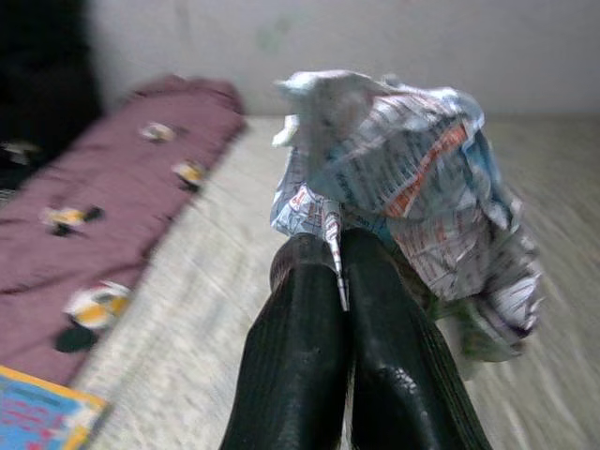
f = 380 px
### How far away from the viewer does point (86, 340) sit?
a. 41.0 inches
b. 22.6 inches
b

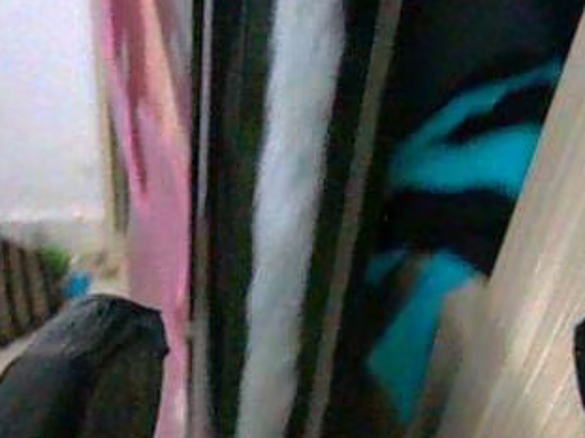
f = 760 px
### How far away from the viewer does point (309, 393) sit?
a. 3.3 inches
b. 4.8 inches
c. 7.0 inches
c

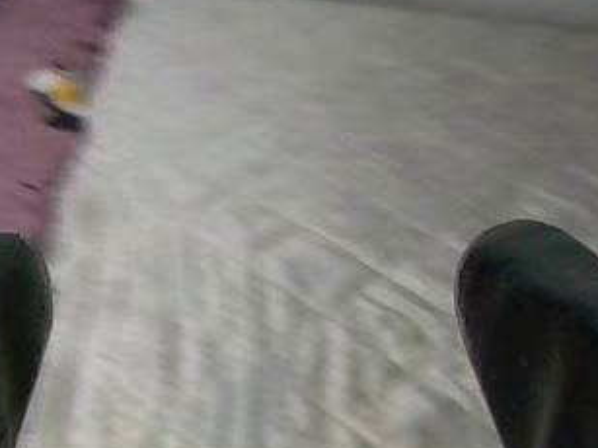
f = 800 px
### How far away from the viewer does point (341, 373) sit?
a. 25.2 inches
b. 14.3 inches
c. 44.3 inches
a

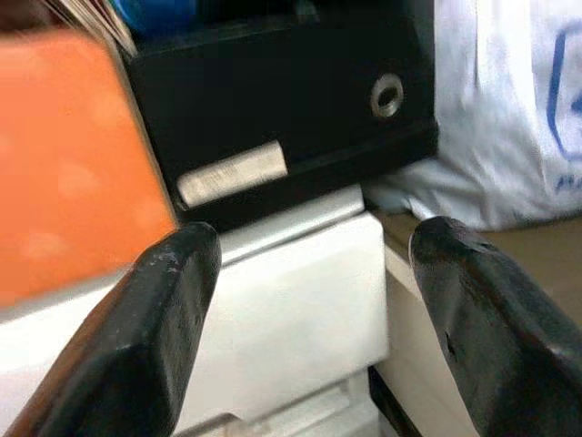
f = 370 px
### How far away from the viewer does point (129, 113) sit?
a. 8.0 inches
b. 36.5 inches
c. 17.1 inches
a

